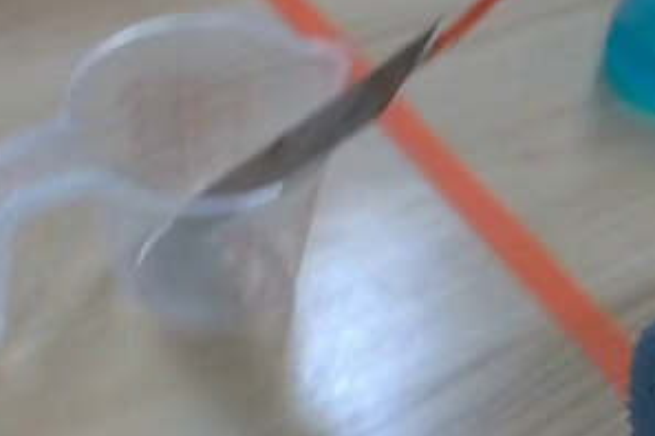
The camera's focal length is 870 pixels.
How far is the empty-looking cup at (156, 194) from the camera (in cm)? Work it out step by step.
Actual span ≈ 11.0 cm
Endpoints: (140, 25), (169, 321)
Apparent span = √((169 − 140)² + (321 − 25)²) = 297 px
Depth = focal length × actual span ÷ apparent span = 870 × 11.0 ÷ 297 = 32.2 cm
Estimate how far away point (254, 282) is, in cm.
31.4
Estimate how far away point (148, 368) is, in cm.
32.6
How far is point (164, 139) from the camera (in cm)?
34.0
